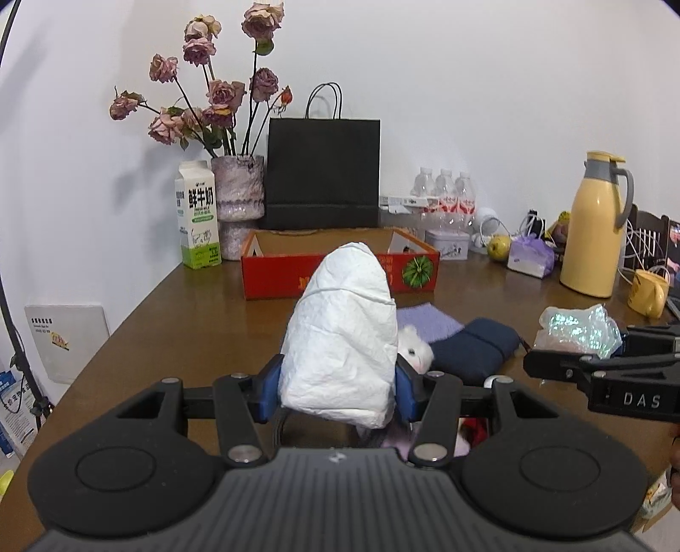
Camera-relative depth: does the white cloth at pixel (338, 347) move closer or farther to get to the cardboard box at pixel (279, 263)?
Answer: farther
To put the milk carton at pixel (194, 184) where the white cloth at pixel (338, 347) is, should it go right or left in the photo?
Answer: right
In camera terms, the target is the milk carton at pixel (194, 184): what left/right, up/down and forward/back move should the cardboard box at pixel (279, 263) make to get there? (in m) Count left and up and forward as positive.
Answer: 0.207, 0.172, 0.114
quick one: in the image, would the white cloth at pixel (338, 347) go down or up to get to the milk carton at pixel (194, 184)?
Answer: up
Robot gripper fingers open to 0.03 meters: is the white cloth at pixel (338, 347) too wide to fit between them?
Answer: yes
